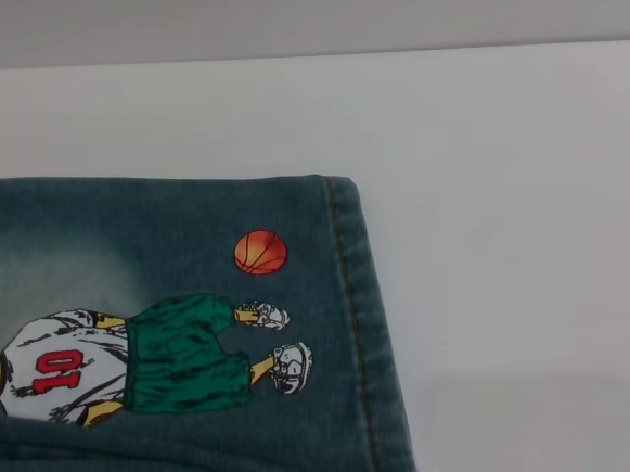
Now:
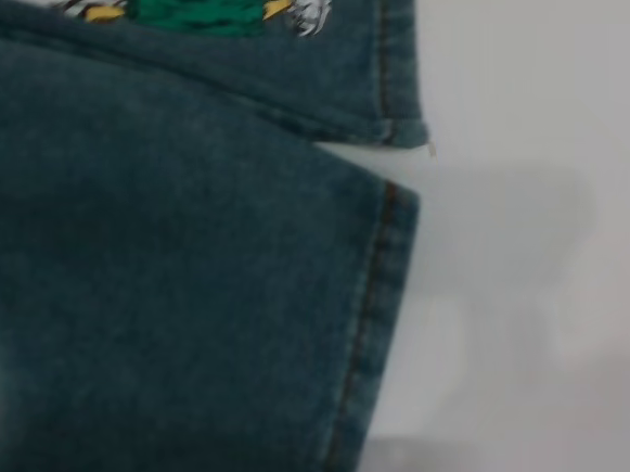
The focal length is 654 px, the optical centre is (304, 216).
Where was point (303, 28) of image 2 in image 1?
[288, 386]
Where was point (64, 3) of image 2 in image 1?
[67, 406]
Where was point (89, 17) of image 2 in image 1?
[89, 418]
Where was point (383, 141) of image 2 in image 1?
out of view
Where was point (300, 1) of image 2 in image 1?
[284, 359]
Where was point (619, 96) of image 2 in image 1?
[611, 399]
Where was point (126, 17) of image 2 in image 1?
[123, 410]
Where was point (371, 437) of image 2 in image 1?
out of view
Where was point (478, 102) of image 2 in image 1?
[471, 432]
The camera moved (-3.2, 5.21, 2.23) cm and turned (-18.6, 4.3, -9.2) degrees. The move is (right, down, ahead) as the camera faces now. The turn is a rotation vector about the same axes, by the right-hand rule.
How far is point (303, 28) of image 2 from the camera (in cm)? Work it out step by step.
Match in image 1: (288, 386)
Lens distortion: small
Without the rotation = (288, 386) rotated by (18.6, -4.3, 9.2) degrees = (230, 163)
Disparity in y = 163 - 28 = 135 px
Pixels from centre = 163 - 216 = -53 px
Depth = (focal length * move down - pixels from centre * move ahead) / disparity = (654 * 5.21 - (-53) * 2.23) / 135 = (3407.34 - (-118.19)) / 135 = 3525.53 / 135 = 26.1 cm
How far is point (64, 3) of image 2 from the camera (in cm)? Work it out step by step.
Match in image 1: (67, 406)
Lens distortion: small
Without the rotation = (67, 406) rotated by (18.6, -4.3, 9.2) degrees = (7, 148)
Disparity in y = 148 - 3 = 145 px
Pixels from centre = 148 - 216 = -68 px
Depth = (focal length * move down - pixels from centre * move ahead) / disparity = (654 * 5.21 - (-68) * 2.23) / 145 = (3407.34 - (-151.64)) / 145 = 3558.98 / 145 = 24.5 cm
